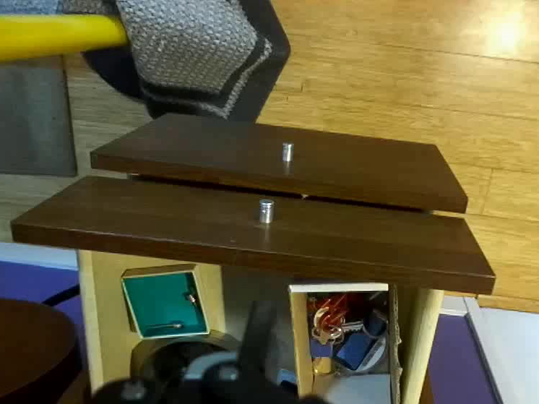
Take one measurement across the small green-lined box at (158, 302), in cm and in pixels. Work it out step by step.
True size ≈ 7.2 cm
Edges: (127, 305), (201, 298)
Size in the image = √((201 - 127)² + (305 - 298)²) = 74 px
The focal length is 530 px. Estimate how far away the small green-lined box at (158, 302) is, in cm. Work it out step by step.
Depth = focal length · true size / size in the image = 530 · 7.2 / 74 = 51.6 cm
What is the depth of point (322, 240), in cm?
40.3
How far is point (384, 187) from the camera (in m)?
0.493
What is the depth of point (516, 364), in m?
1.369
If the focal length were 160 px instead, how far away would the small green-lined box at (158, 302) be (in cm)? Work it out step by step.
Depth = focal length · true size / size in the image = 160 · 7.2 / 74 = 15.6 cm
